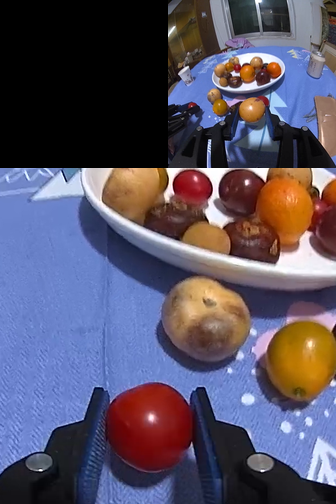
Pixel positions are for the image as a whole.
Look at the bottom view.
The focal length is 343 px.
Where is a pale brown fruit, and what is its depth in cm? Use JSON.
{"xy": [205, 318], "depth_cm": 15.4}
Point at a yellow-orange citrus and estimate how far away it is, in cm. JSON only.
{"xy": [302, 358], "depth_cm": 14.0}
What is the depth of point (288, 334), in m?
0.148
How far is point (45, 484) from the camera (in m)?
0.073
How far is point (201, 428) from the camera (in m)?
0.100
